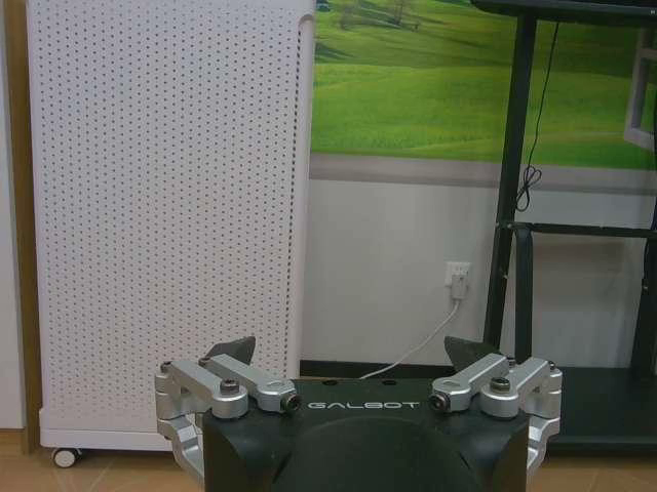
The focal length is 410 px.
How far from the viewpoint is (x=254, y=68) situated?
79.5cm

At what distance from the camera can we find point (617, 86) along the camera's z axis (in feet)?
4.32

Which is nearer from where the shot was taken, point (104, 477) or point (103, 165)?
point (103, 165)

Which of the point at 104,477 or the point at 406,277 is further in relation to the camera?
the point at 406,277

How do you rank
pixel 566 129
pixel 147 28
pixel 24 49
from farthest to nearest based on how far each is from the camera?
pixel 566 129, pixel 24 49, pixel 147 28

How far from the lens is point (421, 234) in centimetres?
137.5

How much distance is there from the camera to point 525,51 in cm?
116.5

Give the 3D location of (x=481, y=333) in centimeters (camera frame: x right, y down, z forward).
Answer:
(53.9, 28.4, 143.0)

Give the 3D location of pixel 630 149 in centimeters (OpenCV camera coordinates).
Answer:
(101.0, -35.1, 134.6)

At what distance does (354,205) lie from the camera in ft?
4.45

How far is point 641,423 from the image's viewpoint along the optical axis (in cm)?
107.5

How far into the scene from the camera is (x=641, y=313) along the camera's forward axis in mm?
1326

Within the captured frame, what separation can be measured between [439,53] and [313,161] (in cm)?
53.1

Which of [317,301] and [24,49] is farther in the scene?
[317,301]

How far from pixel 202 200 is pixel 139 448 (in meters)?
0.57

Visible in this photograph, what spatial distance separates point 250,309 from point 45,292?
1.421 feet

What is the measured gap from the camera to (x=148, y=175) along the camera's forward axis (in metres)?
0.82

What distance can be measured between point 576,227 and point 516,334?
329 millimetres

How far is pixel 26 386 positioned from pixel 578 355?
1.67 metres

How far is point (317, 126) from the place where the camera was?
127.8 cm

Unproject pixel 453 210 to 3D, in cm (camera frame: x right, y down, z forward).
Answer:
(41.8, -14.4, 136.6)

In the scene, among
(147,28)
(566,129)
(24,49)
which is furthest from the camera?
(566,129)

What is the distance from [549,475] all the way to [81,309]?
114.7cm
